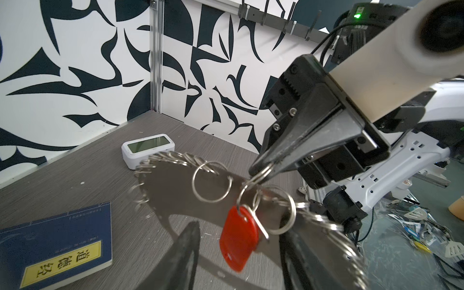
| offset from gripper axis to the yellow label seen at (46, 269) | left by 30.5 cm; down by 20.3 cm |
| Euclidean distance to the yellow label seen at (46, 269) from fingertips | 37.6 cm |
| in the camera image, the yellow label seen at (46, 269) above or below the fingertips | below |
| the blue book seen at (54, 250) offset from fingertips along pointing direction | 11.2 cm |
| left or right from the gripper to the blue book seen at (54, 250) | left |
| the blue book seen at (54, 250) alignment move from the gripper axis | left by 31.5 cm; down by 19.9 cm |
